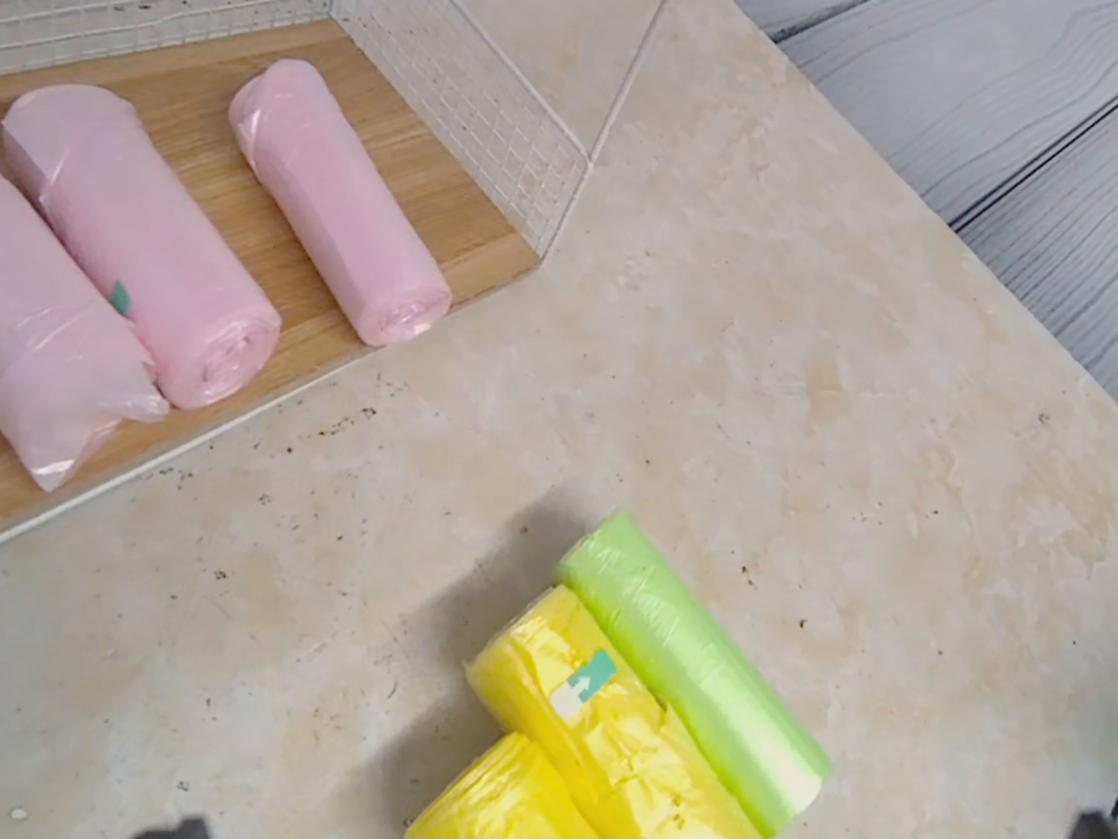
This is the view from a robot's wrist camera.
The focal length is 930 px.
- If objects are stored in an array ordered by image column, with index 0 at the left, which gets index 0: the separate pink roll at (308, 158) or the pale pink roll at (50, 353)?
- the pale pink roll
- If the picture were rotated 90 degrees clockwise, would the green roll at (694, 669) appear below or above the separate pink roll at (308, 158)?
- below
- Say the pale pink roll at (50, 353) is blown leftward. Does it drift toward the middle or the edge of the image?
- the edge
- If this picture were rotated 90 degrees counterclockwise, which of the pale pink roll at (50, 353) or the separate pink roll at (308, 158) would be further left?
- the separate pink roll
